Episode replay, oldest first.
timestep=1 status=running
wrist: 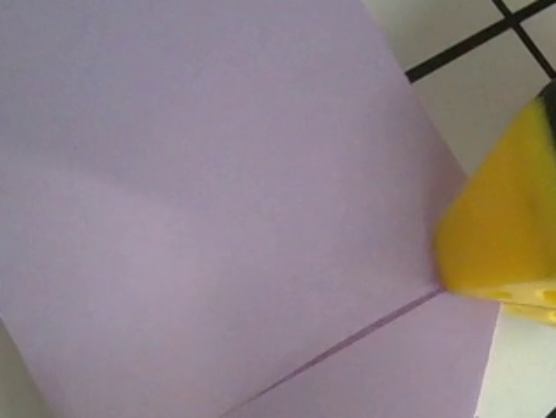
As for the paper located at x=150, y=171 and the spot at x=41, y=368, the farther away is the paper located at x=150, y=171.
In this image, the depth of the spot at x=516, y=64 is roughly 21.9 cm.
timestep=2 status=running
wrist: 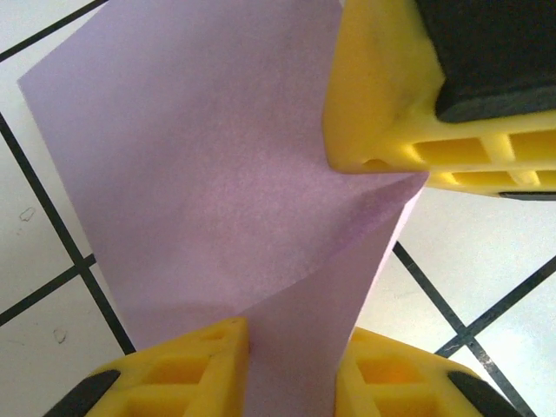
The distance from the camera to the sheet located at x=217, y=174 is 11.8 cm.
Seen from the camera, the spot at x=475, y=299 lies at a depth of 12.2 cm.
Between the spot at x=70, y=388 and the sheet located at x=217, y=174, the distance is 9.1 cm.
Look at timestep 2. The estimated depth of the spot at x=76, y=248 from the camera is 12.9 cm.
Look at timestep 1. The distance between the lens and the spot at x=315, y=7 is 20.4 cm.
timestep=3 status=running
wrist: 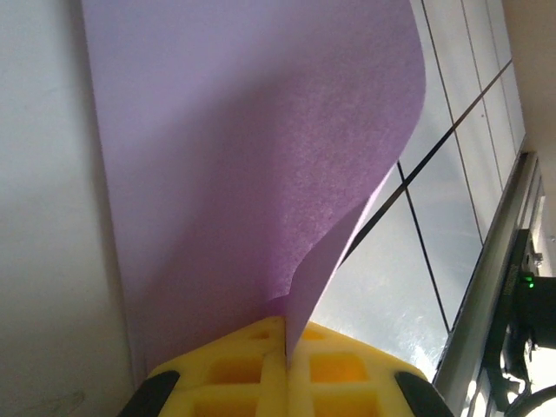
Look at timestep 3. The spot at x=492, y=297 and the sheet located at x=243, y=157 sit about 27.4 cm from each other.
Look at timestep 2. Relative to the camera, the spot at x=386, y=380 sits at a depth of 7.3 cm.
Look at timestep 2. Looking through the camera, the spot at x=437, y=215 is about 12.9 cm away.
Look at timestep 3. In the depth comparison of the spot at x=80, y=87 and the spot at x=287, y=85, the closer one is the spot at x=80, y=87.
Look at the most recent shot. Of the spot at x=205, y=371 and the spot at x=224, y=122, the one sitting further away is the spot at x=224, y=122.
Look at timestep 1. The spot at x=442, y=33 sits 21.5 cm from the camera.
